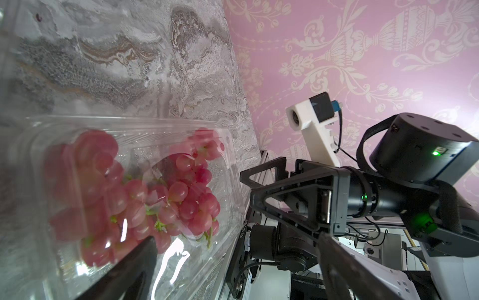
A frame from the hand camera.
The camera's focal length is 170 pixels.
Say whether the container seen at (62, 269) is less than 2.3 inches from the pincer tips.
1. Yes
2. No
2.
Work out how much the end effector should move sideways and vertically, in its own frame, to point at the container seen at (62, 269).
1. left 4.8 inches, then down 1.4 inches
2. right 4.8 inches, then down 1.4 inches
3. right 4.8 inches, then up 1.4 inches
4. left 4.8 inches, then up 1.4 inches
1.
